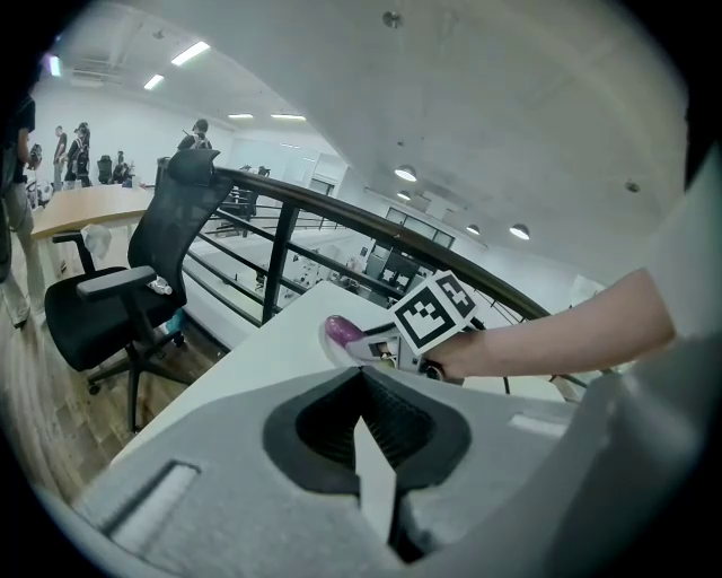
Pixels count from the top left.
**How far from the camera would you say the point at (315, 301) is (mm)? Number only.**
416

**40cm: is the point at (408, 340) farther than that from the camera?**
no

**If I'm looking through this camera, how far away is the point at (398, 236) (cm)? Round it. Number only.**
56

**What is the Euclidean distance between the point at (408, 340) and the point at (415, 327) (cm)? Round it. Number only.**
2

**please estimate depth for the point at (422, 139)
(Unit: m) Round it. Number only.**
3.11

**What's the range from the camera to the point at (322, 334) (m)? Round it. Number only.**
0.32

